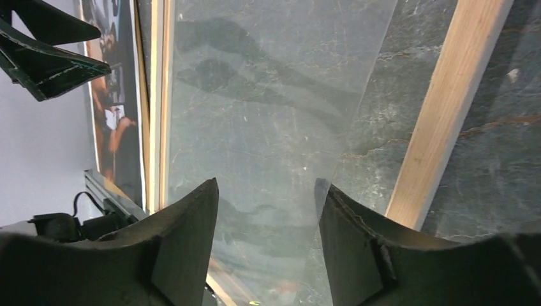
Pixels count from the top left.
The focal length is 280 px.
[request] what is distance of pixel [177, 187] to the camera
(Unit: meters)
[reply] 0.381
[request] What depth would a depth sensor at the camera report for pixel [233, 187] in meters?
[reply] 0.289
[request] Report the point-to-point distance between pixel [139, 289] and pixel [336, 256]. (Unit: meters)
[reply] 0.069
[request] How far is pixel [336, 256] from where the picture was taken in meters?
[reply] 0.103
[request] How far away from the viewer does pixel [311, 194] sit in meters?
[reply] 0.218
